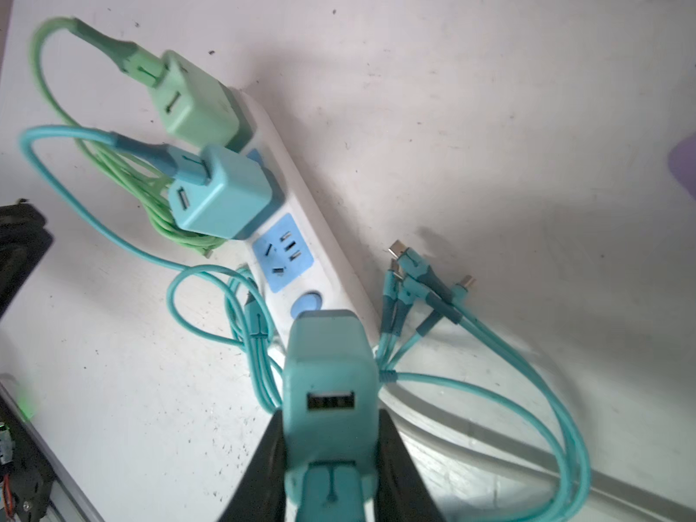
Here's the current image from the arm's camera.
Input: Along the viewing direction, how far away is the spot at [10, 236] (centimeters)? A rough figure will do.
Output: That's 15 cm.
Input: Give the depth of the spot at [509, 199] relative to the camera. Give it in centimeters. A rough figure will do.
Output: The depth is 15 cm.
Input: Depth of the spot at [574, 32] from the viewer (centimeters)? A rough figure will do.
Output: About 15 cm.
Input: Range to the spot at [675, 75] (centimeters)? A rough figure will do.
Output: 13 cm.
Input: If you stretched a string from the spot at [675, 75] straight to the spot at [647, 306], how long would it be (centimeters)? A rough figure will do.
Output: Roughly 9 cm.
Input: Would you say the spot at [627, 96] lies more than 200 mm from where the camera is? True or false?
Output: false
